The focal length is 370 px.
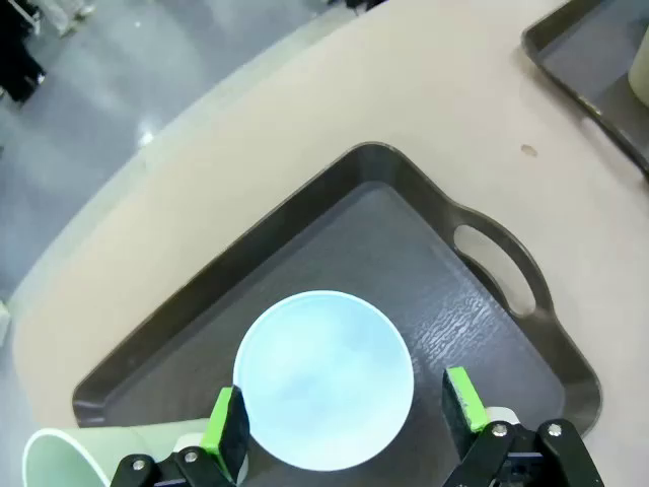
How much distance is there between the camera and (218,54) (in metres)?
1.588

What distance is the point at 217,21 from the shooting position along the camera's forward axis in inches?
65.40

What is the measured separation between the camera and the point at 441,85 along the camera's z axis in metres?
0.316

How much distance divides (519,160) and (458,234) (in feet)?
0.298

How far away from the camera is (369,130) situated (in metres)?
0.318

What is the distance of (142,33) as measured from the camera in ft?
5.984

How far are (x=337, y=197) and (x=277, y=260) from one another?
0.071 metres

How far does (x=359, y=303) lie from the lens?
0.729ft

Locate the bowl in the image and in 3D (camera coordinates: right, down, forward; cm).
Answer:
[322, 380], at (-0.1, 8.1, 21.8)

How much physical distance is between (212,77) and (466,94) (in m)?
1.559

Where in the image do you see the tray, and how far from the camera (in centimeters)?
[461, 320], 25.7 centimeters

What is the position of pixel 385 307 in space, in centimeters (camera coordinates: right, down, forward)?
(4.6, 4.4, 27.2)

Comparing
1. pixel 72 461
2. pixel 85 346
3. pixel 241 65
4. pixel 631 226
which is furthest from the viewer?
pixel 241 65

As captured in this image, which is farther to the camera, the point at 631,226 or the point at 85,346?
the point at 85,346

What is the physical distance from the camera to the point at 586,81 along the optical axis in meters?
0.281

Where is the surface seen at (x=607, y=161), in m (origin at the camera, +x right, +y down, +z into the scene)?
(0.262, -0.081, 0.262)

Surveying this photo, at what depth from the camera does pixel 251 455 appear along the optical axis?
0.262 metres

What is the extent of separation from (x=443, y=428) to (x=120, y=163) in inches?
69.73

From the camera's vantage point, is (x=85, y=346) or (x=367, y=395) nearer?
(x=367, y=395)
